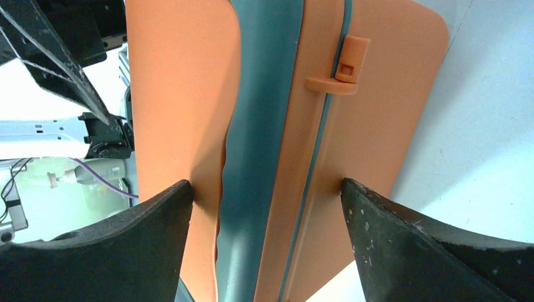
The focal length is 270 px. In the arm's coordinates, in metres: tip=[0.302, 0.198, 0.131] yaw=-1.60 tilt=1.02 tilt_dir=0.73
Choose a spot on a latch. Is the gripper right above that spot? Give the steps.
Latch: at (343, 66)
Where the gripper would land: (268, 183)
Error right in the picture ≈ 0.042 m
Error up in the picture ≈ 0.059 m
Picture right, in the arm's axes = (cos(yaw), sin(yaw)) = (cos(-1.60), sin(-1.60)) = (-0.029, -1.000)
Picture up, in the arm's axes = (-sin(yaw), cos(yaw)) = (1.000, -0.029)
Move = error right × picture right + error up × picture up = 0.042 × (-0.029, -1.000) + 0.059 × (1.000, -0.029) = (0.058, -0.044) m
Target = tip + move = (0.302, 0.198) + (0.058, -0.044) = (0.360, 0.154) m
Distance to move = √(0.058² + (-0.044)²) = 0.073 m
Lined up (within 0.02 m)? 0.073 ≥ 0.02, so no
